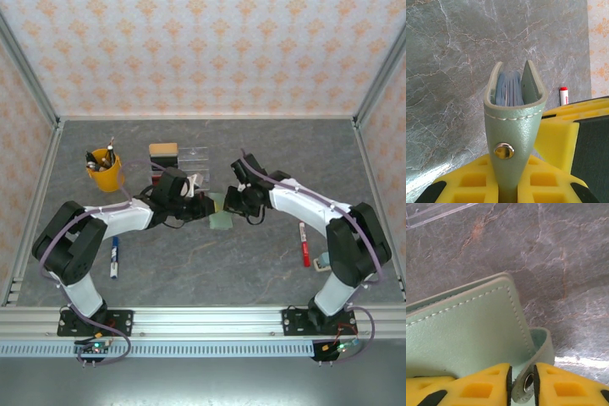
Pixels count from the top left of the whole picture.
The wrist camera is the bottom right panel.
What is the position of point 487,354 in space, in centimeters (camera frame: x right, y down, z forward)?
(-1.0, 2.6, 9.4)

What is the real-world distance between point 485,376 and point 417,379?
4.0cm

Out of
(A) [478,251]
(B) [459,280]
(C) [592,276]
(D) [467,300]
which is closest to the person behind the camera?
(D) [467,300]

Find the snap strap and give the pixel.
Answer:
(540, 343)

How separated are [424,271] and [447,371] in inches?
6.09

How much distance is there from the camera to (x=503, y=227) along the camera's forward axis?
6.08 inches

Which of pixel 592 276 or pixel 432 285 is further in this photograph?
pixel 432 285

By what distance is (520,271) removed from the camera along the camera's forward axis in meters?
0.156

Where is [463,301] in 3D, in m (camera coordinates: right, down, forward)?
(-0.020, -0.001, 0.081)

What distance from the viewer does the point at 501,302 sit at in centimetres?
8.5

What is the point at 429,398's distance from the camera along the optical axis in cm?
6.1

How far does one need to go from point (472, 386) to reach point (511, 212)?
0.135 meters

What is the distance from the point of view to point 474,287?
0.301 ft

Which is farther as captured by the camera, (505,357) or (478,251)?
(478,251)

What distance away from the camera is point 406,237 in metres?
0.216

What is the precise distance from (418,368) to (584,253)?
0.128 metres

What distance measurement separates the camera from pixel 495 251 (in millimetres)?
164

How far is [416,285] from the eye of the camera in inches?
8.93
